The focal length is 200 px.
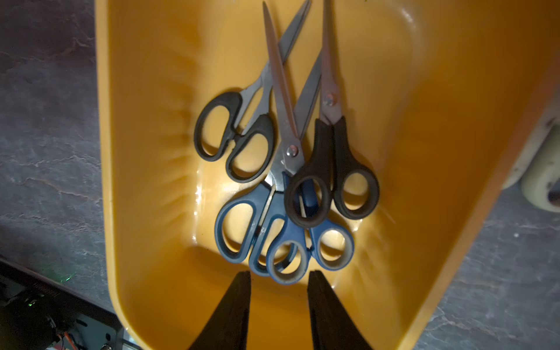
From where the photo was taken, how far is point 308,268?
0.165 meters

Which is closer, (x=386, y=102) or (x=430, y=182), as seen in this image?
(x=430, y=182)

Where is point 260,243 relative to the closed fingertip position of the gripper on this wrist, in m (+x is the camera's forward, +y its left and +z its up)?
(0.060, 0.014, -0.002)

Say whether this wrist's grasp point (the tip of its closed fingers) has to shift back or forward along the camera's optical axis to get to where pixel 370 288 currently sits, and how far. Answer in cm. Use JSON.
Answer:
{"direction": "forward", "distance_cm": 3.4}

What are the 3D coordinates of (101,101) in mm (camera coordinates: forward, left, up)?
(88, 79, 30)

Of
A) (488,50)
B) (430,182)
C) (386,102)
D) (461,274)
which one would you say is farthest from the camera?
(461,274)

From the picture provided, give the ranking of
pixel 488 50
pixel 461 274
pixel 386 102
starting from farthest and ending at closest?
pixel 461 274
pixel 386 102
pixel 488 50

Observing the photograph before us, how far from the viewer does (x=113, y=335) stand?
0.219 m

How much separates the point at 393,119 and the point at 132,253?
18.2 centimetres

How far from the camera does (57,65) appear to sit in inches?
6.38

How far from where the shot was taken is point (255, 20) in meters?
0.127

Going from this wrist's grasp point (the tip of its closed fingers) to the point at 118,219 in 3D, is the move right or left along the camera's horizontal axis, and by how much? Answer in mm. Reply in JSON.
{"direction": "left", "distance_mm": 86}

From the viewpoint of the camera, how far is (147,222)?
0.126 m

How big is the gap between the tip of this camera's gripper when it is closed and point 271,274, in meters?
0.056

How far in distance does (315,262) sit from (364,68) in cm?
13.8

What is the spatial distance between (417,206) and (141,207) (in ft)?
0.513

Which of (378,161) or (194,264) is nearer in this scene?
(378,161)

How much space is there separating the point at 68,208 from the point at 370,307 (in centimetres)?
28.4

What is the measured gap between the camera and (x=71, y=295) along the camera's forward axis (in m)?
0.230

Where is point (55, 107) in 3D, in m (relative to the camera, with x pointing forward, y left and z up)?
(0.172, 0.195, 0.054)

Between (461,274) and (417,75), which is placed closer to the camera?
(417,75)

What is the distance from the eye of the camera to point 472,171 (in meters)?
0.077

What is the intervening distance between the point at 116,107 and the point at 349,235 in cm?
15.6

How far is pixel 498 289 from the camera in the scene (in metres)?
0.145

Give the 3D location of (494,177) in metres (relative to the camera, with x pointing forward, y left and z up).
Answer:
(0.070, -0.078, -0.002)

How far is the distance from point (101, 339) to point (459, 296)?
359 mm

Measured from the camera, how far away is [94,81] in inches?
6.29
